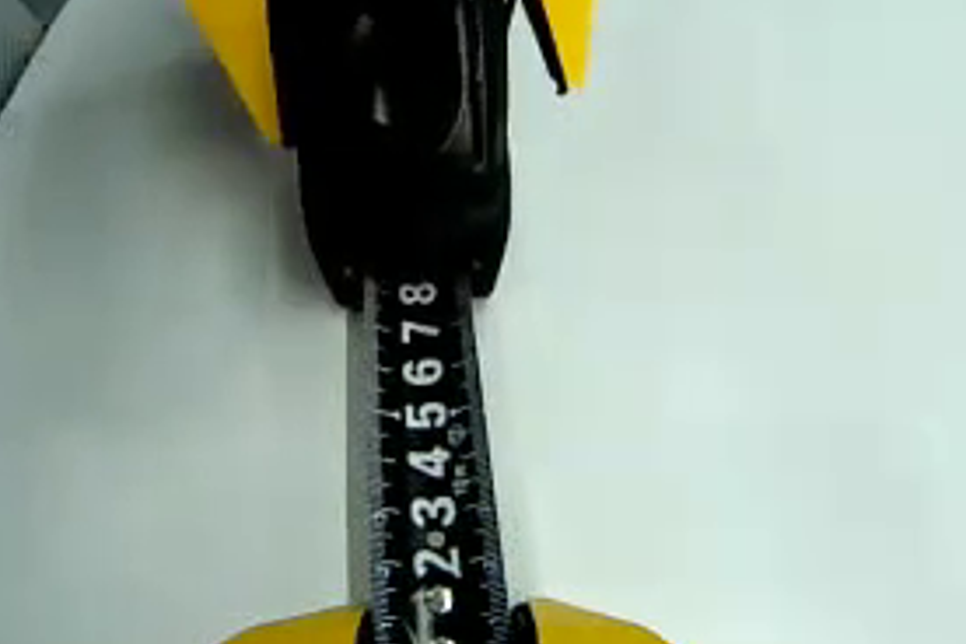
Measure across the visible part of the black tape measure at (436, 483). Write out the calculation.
Physical span ≈ 2.3 cm
Opposite edges: (370, 489), (492, 478)
Span in pixels = √((492 - 370)² + (489 - 478)²) = 122 px
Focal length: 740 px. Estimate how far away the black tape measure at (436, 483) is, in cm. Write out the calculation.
Distance = focal length × physical span / span in pixels = 740 × 2.3 / 122 = 14.0 cm
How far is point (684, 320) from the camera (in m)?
0.17
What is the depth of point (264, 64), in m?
0.15
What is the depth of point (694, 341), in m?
0.17
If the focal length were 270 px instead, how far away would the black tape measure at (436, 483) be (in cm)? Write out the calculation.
Distance = focal length × physical span / span in pixels = 270 × 2.3 / 122 = 5.1 cm
